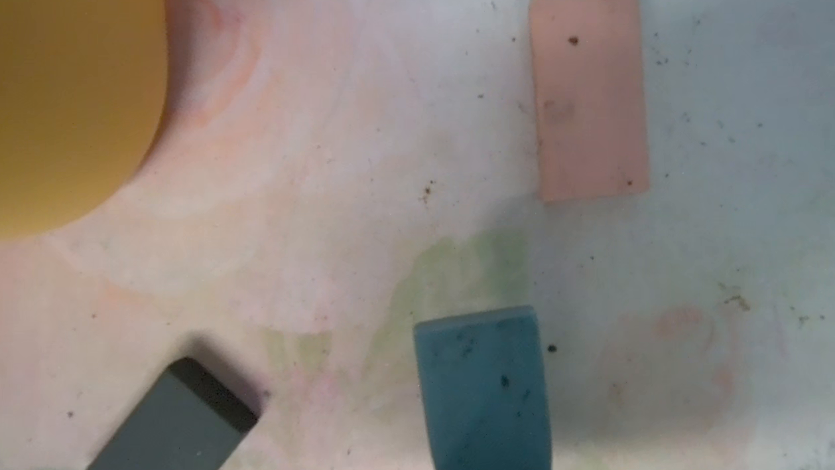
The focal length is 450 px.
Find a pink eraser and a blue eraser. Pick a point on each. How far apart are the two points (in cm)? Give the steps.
Pink eraser: at (583, 26), depth ≈ 10.4 cm
Blue eraser: at (482, 378), depth ≈ 8.6 cm
Difference across the image ≈ 7.4 cm
Depth difference = 10.4 - 8.6 = 1.8 cm
Total distance = √(difference across the image² + depth difference²) = √(7.4² + 1.8²) = 7.6 cm
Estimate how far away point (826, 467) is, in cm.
11.8
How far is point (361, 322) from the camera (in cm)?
11.9
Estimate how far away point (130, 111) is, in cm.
9.8
